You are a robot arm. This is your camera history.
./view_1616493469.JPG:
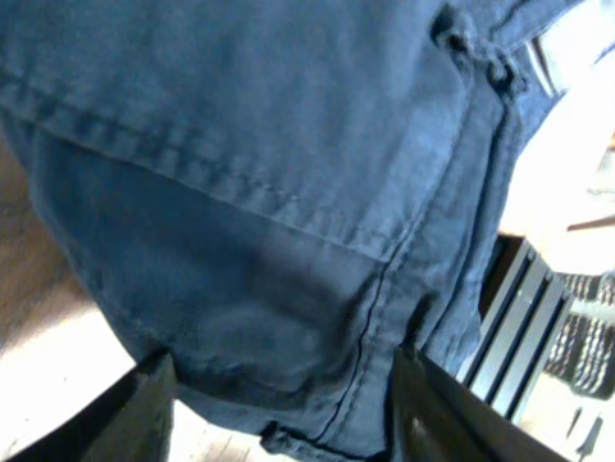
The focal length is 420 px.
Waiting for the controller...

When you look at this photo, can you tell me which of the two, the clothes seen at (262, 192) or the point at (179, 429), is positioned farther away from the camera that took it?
The point at (179, 429).
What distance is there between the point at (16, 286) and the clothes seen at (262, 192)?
About 80 mm.
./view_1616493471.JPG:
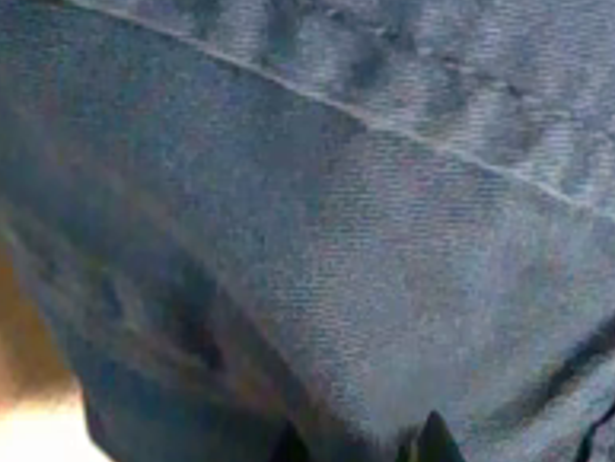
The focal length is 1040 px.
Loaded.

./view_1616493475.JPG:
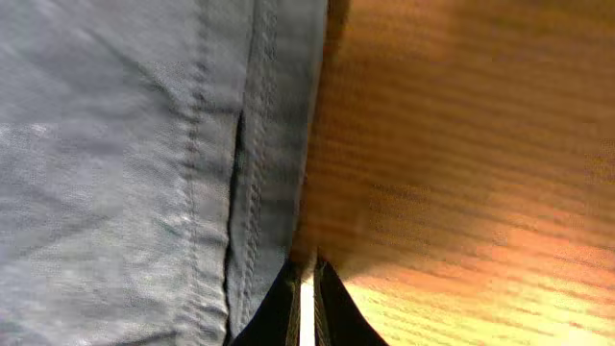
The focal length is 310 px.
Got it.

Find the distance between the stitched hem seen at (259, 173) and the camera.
About 86 mm.
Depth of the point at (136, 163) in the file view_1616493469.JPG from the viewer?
About 75 mm.
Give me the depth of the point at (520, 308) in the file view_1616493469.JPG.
About 194 mm.
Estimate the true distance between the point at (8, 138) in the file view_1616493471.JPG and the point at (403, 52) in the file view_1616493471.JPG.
About 36 mm.
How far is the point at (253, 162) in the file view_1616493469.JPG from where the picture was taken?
About 82 mm.
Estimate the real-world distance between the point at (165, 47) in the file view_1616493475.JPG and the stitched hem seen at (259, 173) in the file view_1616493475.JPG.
About 39 mm.
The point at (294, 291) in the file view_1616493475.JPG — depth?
About 74 mm.
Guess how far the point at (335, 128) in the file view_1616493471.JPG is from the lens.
About 93 mm.
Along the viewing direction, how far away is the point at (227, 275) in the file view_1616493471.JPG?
About 91 mm.
